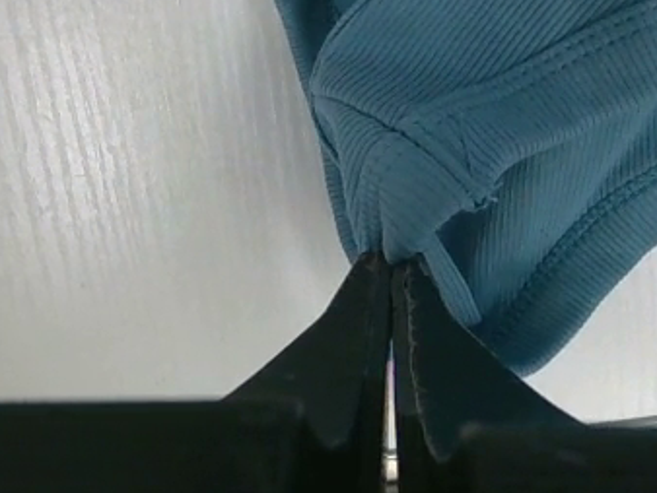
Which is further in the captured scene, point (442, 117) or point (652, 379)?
point (652, 379)

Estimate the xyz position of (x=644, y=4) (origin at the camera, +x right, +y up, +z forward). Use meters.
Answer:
(0.063, 0.048, 0.144)

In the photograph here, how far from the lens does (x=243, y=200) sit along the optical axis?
0.215 m

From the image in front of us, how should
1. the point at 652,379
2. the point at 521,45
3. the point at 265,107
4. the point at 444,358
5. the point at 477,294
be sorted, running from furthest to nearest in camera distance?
the point at 652,379 > the point at 265,107 > the point at 477,294 > the point at 521,45 > the point at 444,358

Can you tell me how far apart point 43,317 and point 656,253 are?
7.10 inches

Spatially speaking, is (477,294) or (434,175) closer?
(434,175)

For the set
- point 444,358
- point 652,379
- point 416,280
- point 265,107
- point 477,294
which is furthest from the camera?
point 652,379

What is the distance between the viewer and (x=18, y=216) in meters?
0.219

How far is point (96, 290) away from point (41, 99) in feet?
0.186

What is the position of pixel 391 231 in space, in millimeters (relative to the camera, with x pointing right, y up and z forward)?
(12, 3, 147)

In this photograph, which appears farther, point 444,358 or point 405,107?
point 405,107

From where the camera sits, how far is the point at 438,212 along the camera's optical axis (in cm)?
14.9

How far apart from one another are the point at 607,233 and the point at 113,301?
14.0cm

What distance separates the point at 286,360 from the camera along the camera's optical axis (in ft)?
0.314

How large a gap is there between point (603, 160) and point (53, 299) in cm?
15.8

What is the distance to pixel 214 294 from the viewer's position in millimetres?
226

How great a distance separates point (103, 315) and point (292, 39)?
10.3cm

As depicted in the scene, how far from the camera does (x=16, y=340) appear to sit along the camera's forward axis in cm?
23.4

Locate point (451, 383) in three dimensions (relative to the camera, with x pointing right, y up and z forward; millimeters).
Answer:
(14, -15, 85)

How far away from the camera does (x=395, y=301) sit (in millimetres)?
117

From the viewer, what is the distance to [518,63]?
0.495ft

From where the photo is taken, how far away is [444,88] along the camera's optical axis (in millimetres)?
154

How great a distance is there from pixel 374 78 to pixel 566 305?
0.253ft
